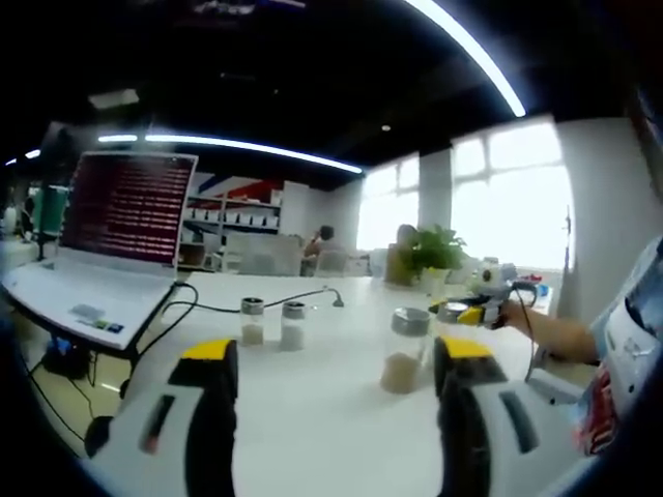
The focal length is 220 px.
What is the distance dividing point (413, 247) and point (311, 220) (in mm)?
4647

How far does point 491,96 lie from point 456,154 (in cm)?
109.3

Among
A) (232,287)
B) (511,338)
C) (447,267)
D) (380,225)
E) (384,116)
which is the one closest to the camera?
(511,338)

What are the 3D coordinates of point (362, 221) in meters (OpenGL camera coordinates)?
(0.527, 0.531, -4.663)

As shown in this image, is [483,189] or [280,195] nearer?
[483,189]

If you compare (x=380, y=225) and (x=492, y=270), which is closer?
(x=492, y=270)

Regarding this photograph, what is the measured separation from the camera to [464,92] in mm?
1751

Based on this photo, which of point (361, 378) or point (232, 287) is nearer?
point (361, 378)

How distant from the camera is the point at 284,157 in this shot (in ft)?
15.262

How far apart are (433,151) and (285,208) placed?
374.7 centimetres

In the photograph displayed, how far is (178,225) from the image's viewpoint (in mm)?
322

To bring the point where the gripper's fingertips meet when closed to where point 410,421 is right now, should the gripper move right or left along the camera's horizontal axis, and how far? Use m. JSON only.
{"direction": "right", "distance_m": 0.093}

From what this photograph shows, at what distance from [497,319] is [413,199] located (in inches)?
132.04

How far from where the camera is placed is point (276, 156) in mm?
4607

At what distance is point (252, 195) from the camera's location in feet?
16.323

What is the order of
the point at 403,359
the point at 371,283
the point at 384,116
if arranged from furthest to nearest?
the point at 384,116 > the point at 371,283 > the point at 403,359

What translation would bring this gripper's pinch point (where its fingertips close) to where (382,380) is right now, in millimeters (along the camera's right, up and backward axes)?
(71, -154, -153)

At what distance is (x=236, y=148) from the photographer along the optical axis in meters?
4.145

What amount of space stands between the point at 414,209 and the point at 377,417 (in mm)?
3480

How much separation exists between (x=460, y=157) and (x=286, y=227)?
419.2 cm

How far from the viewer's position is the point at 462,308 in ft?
1.034

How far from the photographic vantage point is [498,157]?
77.57 inches

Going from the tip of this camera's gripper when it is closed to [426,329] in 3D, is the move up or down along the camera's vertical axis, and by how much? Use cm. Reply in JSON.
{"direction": "down", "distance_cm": 6.4}

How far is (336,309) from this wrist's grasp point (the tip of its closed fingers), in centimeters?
60.1

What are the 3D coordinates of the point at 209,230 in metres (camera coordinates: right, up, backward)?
(-3.018, 0.357, -4.459)

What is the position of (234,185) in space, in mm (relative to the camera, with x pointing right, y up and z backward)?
(-2564, 1483, -4805)

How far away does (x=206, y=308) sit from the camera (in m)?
0.509
